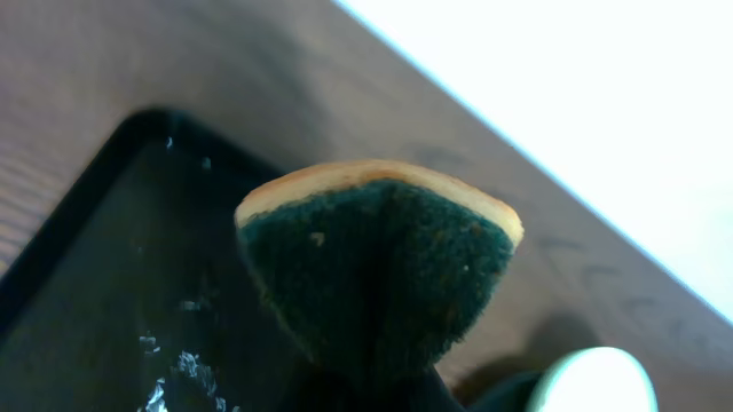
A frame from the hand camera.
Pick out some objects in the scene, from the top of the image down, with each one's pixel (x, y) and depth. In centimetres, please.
1. black tray: [136, 278], 24.6 cm
2. white round object: [604, 379], 41.7 cm

